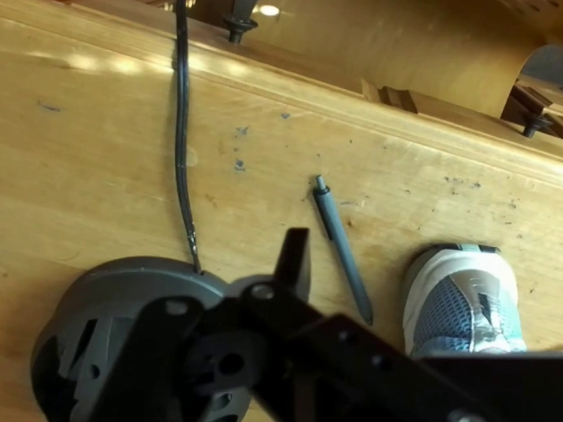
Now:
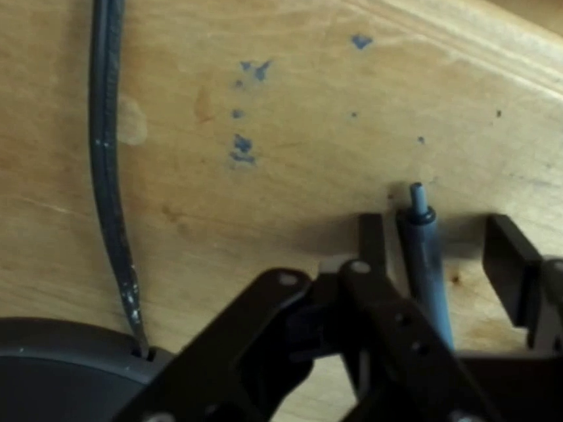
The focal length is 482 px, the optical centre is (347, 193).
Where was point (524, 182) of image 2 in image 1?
[371, 172]
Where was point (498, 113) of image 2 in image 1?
[351, 141]
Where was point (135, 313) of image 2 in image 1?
[194, 247]
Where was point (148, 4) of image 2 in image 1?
[197, 108]
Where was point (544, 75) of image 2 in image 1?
[368, 123]
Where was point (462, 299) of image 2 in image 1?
[356, 234]
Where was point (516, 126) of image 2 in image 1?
[360, 146]
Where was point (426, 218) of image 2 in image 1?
[325, 191]
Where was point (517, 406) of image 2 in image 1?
on the gripper
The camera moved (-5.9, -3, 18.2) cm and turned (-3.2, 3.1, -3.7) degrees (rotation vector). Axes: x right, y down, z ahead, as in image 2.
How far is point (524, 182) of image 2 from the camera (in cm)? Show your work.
Same point in image 1: (371, 172)
Lens distortion: small
With the camera's turn undone = (371, 172) rotated by (3.2, -3.1, 3.7) degrees = (347, 146)
Shift in x = 347 - 524 = -177 px
Pixels from centre = 347 - 347 = 0 px
Depth = (focal length · move right - pixels from centre · move ahead) / shift = (482 · (-5.9) - 0 · 18.2) / (-177) = (-2843.8 - 0) / (-177) = -2843.8 / (-177) = 16.1 cm
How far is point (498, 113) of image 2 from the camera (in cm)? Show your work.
Same point in image 1: (351, 141)
Lens distortion: small
With the camera's turn undone = (351, 141) rotated by (3.2, -3.1, 3.7) degrees = (329, 113)
Shift in x = 329 - 498 = -169 px
Pixels from centre = 329 - 347 = -18 px
Depth = (focal length · move right - pixels from centre · move ahead) / shift = (482 · (-5.9) - (-18) · 18.2) / (-169) = (-2843.8 - (-327.6)) / (-169) = -2516.2 / (-169) = 14.9 cm
